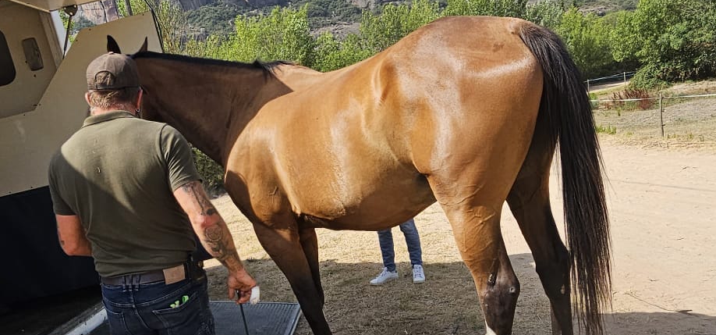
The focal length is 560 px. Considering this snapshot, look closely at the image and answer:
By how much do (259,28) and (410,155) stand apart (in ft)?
83.5

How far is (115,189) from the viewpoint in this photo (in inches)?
86.5

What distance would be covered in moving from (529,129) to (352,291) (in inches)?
117

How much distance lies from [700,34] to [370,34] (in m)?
20.5

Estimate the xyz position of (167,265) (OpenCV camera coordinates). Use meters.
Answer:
(-0.77, 0.40, 2.23)

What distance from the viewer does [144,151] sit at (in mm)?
2198

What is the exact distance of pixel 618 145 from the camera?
1262 centimetres

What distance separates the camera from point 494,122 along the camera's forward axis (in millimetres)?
2571

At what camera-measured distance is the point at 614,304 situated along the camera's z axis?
4.16 metres

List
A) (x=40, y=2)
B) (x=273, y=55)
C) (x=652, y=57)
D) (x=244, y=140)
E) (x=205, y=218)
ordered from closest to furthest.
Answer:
(x=205, y=218) < (x=244, y=140) < (x=40, y=2) < (x=273, y=55) < (x=652, y=57)

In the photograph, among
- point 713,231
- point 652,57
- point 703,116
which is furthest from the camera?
point 652,57

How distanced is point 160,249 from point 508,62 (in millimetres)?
1726

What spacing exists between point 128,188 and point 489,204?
5.17ft

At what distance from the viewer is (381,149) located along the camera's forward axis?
2.80m

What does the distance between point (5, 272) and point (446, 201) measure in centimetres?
429

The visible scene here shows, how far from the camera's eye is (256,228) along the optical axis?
3.33 m

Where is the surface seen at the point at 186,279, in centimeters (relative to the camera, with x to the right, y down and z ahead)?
(-71, 47, 228)

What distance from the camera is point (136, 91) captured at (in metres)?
2.44

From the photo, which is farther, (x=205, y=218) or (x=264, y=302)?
(x=264, y=302)

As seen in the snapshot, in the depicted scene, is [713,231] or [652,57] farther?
[652,57]

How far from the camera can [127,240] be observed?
220 cm

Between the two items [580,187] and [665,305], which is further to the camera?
[665,305]

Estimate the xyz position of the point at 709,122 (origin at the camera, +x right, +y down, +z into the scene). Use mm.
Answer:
(9113, -1076, 14936)
